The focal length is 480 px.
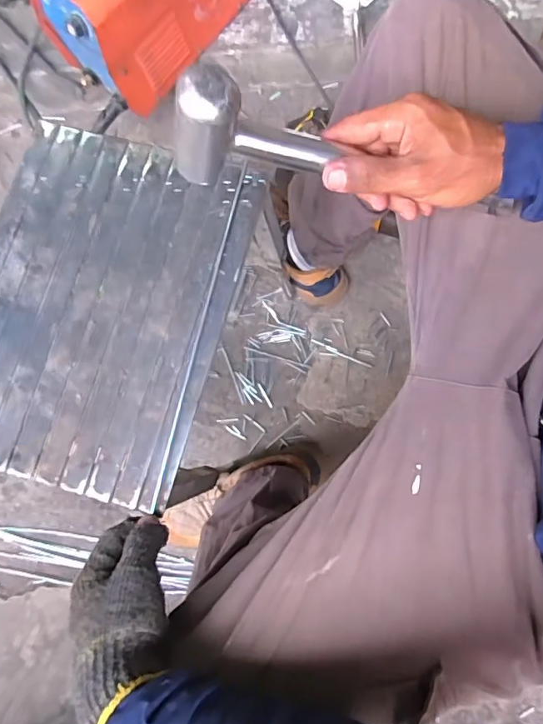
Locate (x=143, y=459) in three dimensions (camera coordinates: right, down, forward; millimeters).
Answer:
(-112, 90, 458)

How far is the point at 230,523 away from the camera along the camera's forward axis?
0.632m

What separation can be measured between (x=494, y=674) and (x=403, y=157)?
0.378 m

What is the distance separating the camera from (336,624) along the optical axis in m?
0.344

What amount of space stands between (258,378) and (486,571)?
0.556 meters

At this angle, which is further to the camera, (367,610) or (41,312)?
(41,312)

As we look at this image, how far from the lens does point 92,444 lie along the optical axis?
1.529 feet

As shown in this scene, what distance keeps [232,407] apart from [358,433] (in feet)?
0.732

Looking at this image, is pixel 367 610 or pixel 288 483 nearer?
pixel 367 610

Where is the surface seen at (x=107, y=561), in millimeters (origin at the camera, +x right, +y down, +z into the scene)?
(-126, 160, 405)

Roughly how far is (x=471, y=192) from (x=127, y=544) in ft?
1.236

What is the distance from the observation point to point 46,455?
0.468 meters

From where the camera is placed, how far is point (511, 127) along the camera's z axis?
30.4 cm

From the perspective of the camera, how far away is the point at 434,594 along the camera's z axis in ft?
1.124

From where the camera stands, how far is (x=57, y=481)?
0.462 m

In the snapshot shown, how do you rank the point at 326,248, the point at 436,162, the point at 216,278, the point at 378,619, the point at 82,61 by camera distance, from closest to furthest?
the point at 436,162, the point at 378,619, the point at 216,278, the point at 326,248, the point at 82,61

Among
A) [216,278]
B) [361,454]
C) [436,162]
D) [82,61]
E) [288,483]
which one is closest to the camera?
[436,162]

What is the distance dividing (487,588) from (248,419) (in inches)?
21.43

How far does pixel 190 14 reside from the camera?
0.780 meters

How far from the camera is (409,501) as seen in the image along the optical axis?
1.188ft

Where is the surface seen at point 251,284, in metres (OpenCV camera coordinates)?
(-0.025, -0.139, 0.877)

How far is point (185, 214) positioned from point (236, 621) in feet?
1.204

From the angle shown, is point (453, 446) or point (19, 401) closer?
point (453, 446)
